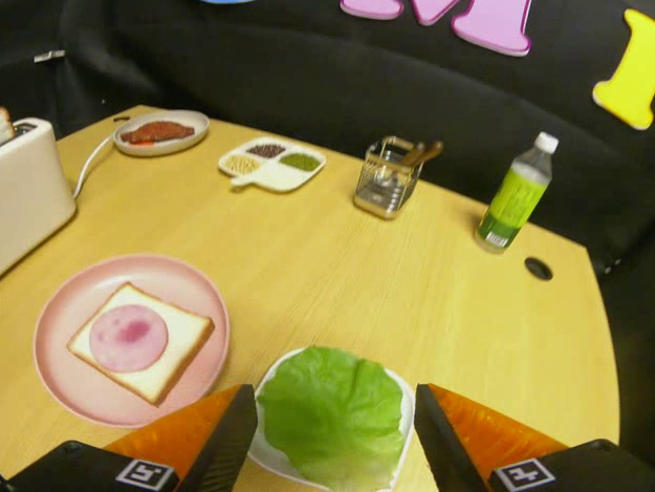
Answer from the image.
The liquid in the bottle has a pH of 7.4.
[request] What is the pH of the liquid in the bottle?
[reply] pH 7.4
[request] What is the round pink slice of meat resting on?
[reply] It is resting on a slice of bread.
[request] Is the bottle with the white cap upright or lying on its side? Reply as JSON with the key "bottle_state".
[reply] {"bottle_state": "upright"}
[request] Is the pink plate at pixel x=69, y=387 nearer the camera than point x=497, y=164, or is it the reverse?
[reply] pink plate at pixel x=69, y=387
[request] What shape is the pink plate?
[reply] Round
